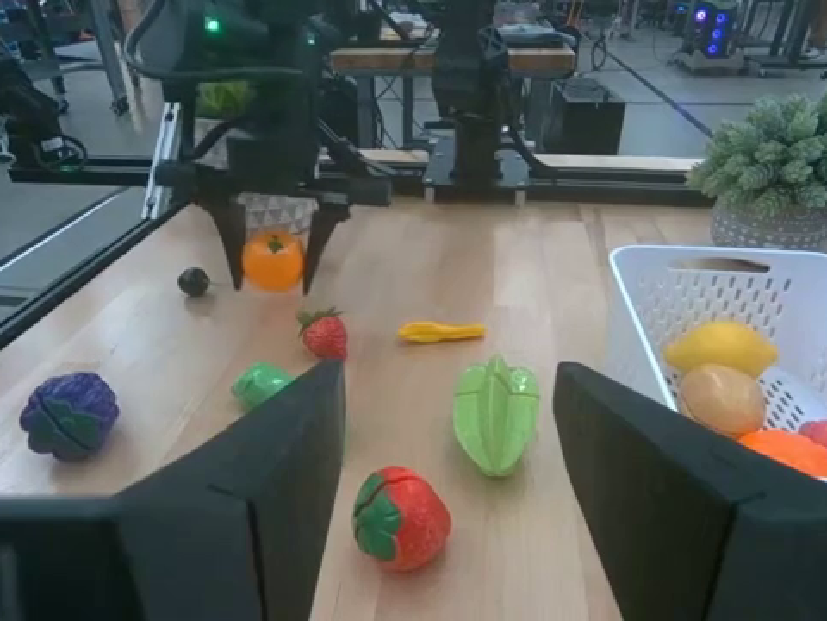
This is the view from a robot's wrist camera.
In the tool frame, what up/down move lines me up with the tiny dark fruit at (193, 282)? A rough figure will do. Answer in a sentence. Move the gripper 9 cm down.
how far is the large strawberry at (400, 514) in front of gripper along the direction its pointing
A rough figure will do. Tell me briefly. About 11 cm.
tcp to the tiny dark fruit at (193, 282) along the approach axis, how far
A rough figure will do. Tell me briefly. 37 cm forward.
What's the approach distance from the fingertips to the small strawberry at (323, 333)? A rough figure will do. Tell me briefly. Something like 27 cm.
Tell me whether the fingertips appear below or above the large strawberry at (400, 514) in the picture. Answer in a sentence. The fingertips appear above the large strawberry at (400, 514) in the picture.
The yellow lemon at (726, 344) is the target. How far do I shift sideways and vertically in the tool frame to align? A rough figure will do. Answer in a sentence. Move the gripper 20 cm right and 9 cm down.
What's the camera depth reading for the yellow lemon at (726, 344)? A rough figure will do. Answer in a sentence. I'd say 35 cm.
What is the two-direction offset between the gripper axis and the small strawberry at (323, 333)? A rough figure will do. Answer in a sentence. Move 6 cm left and 10 cm down.
